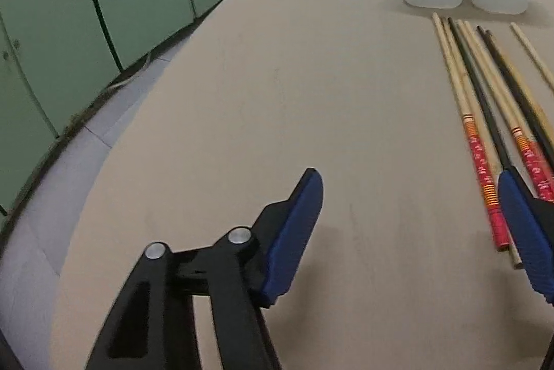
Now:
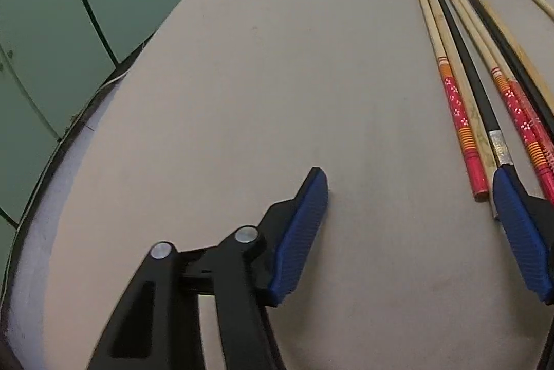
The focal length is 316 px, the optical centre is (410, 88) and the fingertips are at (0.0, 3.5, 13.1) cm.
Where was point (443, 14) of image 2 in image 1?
[466, 69]
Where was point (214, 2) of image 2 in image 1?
[238, 31]
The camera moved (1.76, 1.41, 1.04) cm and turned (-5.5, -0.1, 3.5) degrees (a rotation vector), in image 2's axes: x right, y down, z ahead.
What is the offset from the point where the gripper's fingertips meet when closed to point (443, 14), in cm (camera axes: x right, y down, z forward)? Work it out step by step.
In image 1: (466, 69)
Lens distortion: small
Corrected for the turn = (466, 69) rotated by (5.5, 0.1, -3.5) degrees = (465, 35)
Parallax in x = 465 - 443 = 22 px
Pixels from centre = 465 - 410 = 55 px
Depth = (focal length * move right - pixels from centre * move ahead) / parallax = (316 * 1.76 - 55 * 1.04) / 22 = (556.16 - 57.2) / 22 = 498.96 / 22 = 22.7 cm
Right of the camera ~ 2.5 cm
Down from the camera ~ -5.4 cm
Offset = (right, down, depth) - fingertips = (2.5, -5.4, 22.7) - (0.0, 3.5, 13.1) = (2.5, -8.9, 9.6) cm
Would closing now pinch that exact spot? no
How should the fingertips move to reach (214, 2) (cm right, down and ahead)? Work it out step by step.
In image 1: (238, 31)
Lens distortion: too large to triangulate
Estimated depth ~ 26.1 cm
Right of the camera ~ -19.4 cm
Down from the camera ~ -8.4 cm
Offset = (right, down, depth) - fingertips = (-19.4, -8.4, 26.1) - (0.0, 3.5, 13.1) = (-19.4, -11.9, 13.0) cm
Would closing now pinch that exact spot? no
